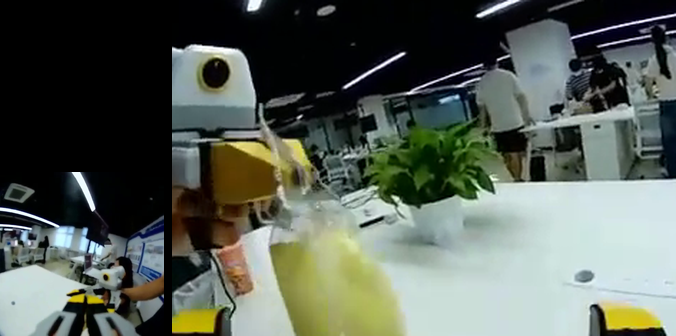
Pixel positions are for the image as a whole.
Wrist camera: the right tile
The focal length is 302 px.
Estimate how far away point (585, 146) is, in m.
2.676
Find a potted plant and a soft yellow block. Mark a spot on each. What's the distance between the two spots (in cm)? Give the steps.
Potted plant: pixel (430, 175), depth ≈ 76.2 cm
Soft yellow block: pixel (337, 319), depth ≈ 9.1 cm
Offset across the image ≈ 9.1 cm
Depth offset = 76.2 - 9.1 = 67.1 cm
Straight-line distance = sqrt(offset across the image^2 + depth offset^2) = sqrt(9.1^2 + 67.1^2) = 67.7 cm
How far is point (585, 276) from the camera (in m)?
0.475
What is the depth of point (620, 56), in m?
4.482
